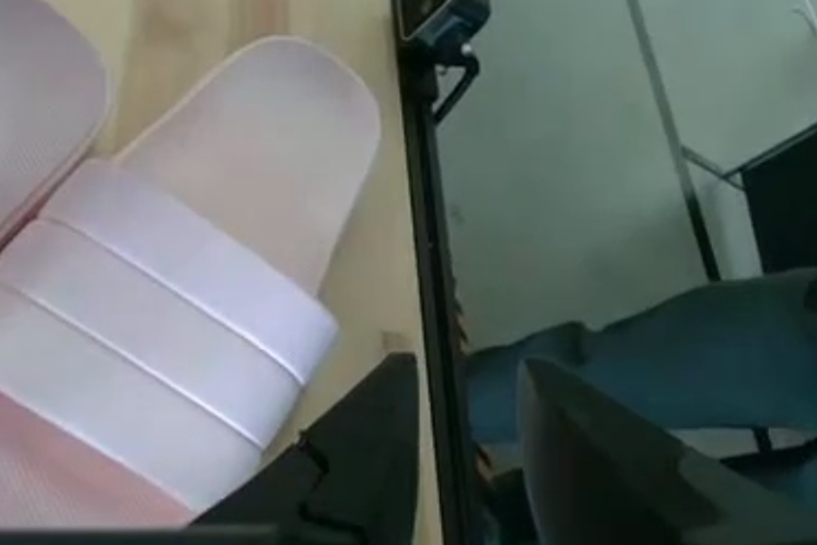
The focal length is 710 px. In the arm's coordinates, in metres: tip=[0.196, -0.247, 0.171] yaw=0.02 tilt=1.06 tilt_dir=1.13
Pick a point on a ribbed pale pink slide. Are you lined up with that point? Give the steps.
Ribbed pale pink slide: at (128, 350)
Going straight down, the gripper lands at: (108, 543)
Error right in the image ≈ -0.019 m, ignoring height (the point only appears right of the landing spot because of the viewpoint)
Error up in the image ≈ 0.045 m
Image right, in the arm's axes = (cos(yaw), sin(yaw)) = (cos(0.02), sin(0.02)) = (1.000, 0.020)
Image up, in the arm's axes = (-sin(yaw), cos(yaw)) = (-0.020, 1.000)
Move = error right · image right + error up · image up = -0.019 · (1.000, 0.020) + 0.045 · (-0.020, 1.000) = (-0.020, 0.045) m
New position = tip + move = (0.196, -0.247) + (-0.020, 0.045) = (0.176, -0.202) m
Distance to move = √((-0.020)² + 0.045²) = 0.049 m
Lined up (within 0.02 m)? 0.049 ≥ 0.02, so no
